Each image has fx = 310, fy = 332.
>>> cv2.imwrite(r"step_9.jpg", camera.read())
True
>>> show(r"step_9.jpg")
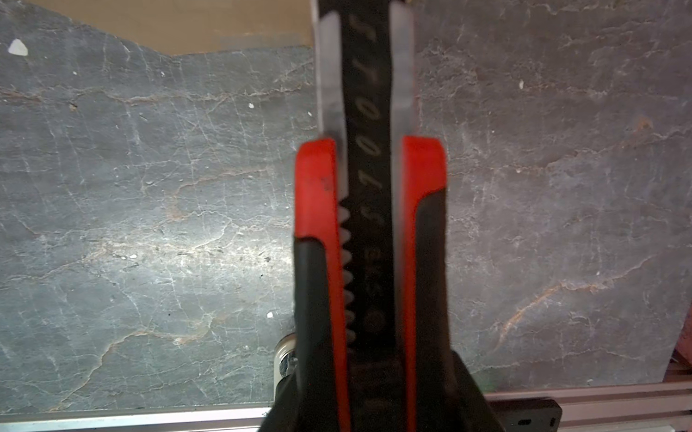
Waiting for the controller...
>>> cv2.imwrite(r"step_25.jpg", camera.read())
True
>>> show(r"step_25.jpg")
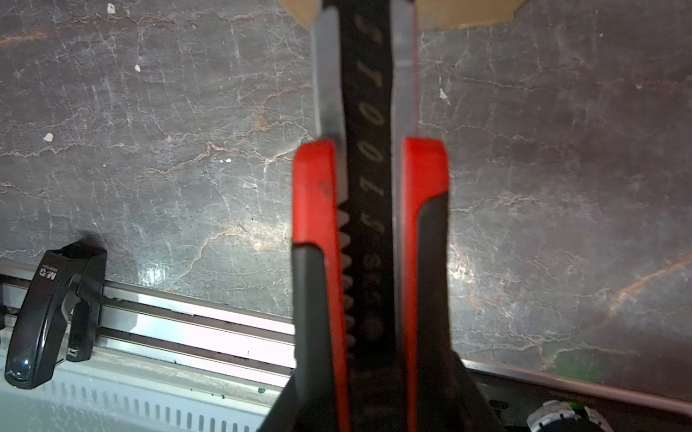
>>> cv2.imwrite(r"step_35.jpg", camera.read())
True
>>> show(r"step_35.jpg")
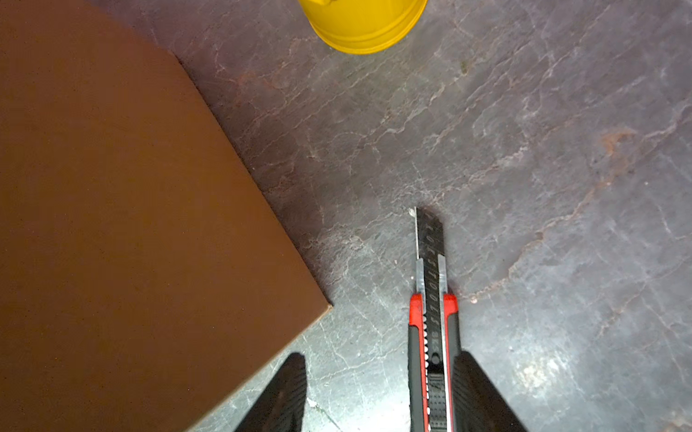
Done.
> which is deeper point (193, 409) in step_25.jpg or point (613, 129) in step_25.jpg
Point (193, 409) in step_25.jpg.
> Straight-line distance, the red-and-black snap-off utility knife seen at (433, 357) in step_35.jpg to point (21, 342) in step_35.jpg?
Roughly 176 mm.
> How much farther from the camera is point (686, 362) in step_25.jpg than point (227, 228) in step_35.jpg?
43 mm.
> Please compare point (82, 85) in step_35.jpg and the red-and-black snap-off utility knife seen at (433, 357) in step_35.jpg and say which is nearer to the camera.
Point (82, 85) in step_35.jpg.
